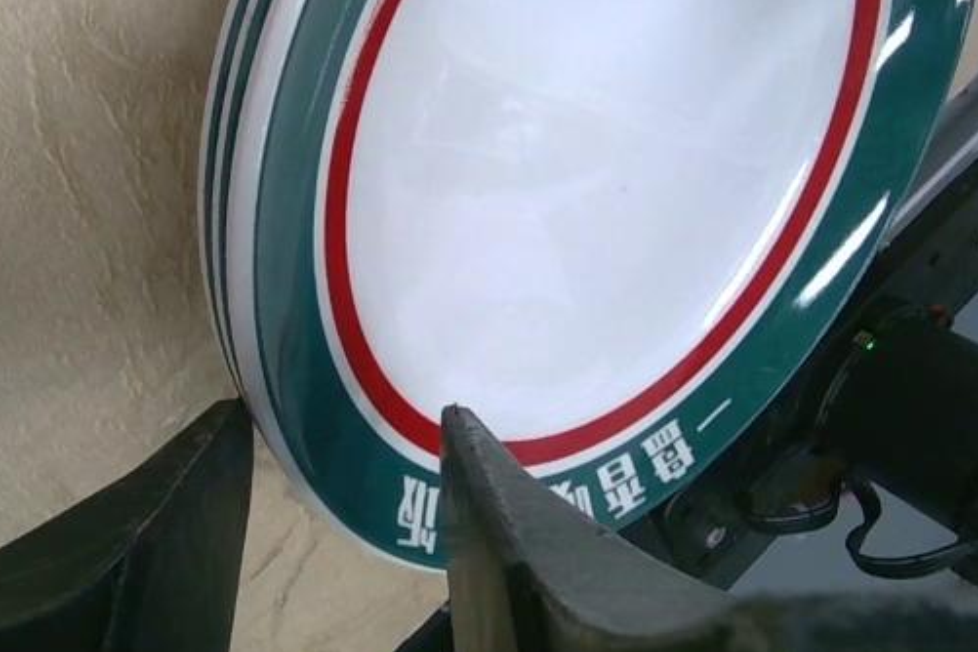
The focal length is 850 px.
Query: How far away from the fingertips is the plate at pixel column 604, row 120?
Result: 3.5 inches
